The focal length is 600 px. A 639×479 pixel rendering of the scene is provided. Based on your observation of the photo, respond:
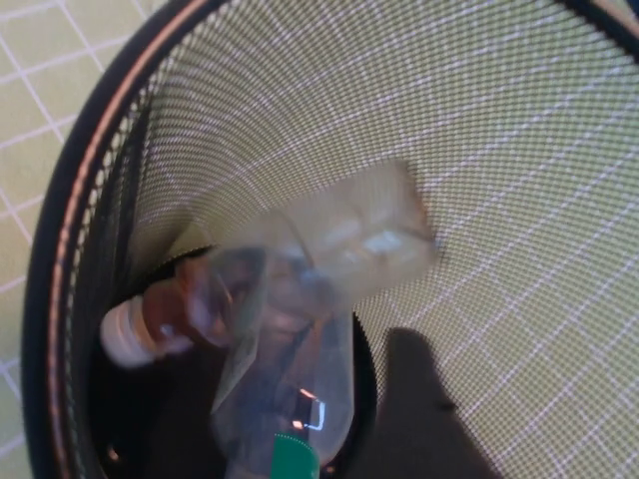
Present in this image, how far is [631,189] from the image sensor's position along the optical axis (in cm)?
57.3

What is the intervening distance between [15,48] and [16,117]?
50mm

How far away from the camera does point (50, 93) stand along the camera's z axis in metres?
0.40

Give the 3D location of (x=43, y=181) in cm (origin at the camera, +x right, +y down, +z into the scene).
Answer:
(-17.0, -4.2, 38.0)

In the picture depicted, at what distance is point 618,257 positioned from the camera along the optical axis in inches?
21.27

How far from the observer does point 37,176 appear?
38.0 cm

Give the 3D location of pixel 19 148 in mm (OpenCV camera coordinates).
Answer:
(-185, -62, 381)

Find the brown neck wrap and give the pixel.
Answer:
(165, 319)

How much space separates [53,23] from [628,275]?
0.50 meters

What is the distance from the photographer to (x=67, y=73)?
1.333ft

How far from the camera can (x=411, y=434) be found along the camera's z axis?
0.232 feet

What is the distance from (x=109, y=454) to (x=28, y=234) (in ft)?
0.46

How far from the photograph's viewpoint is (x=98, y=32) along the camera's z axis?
1.391 ft

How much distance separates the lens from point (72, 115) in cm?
39.9

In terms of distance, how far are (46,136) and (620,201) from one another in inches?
19.18
